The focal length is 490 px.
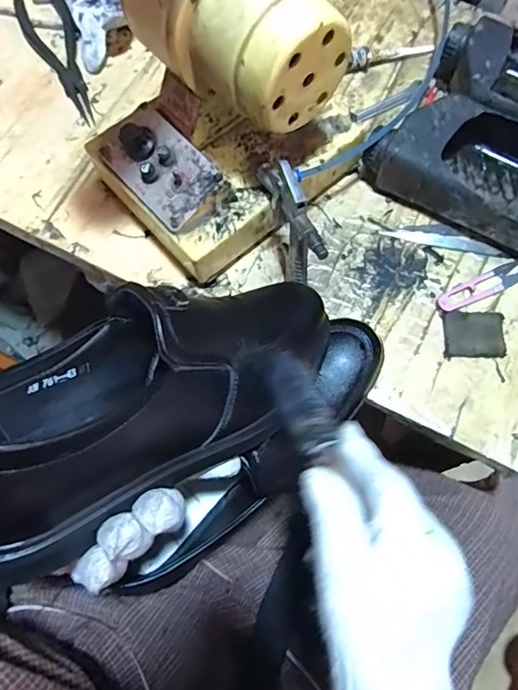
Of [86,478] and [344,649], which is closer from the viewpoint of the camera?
[344,649]

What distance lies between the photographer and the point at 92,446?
0.254 metres

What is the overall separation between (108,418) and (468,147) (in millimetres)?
470

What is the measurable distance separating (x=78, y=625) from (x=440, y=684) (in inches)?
8.96

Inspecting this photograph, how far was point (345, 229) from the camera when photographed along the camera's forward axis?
495 mm

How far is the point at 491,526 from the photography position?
1.354ft

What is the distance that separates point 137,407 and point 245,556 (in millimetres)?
243

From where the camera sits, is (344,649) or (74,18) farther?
(74,18)

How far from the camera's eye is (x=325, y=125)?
468 mm

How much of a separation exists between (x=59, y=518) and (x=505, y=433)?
0.355 meters

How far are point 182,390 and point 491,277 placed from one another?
0.340m

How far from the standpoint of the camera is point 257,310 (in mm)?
366

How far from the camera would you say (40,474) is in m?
0.240

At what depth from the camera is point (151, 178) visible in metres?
0.438

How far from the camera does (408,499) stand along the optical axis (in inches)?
9.90

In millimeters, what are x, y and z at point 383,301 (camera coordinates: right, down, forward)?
(121, -42, 467)

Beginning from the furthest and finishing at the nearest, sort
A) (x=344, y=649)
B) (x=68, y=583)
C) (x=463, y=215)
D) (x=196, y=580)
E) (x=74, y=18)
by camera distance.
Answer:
1. (x=74, y=18)
2. (x=463, y=215)
3. (x=196, y=580)
4. (x=68, y=583)
5. (x=344, y=649)

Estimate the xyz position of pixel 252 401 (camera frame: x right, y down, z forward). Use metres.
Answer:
(-0.003, 0.037, 0.322)

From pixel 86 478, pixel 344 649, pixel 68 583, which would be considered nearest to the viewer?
pixel 344 649

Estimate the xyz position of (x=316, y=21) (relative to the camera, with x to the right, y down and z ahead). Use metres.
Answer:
(0.039, -0.212, 0.319)

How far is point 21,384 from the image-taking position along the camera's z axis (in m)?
0.293

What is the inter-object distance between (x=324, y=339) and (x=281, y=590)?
0.741ft

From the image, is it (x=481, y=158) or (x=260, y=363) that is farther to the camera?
(x=481, y=158)
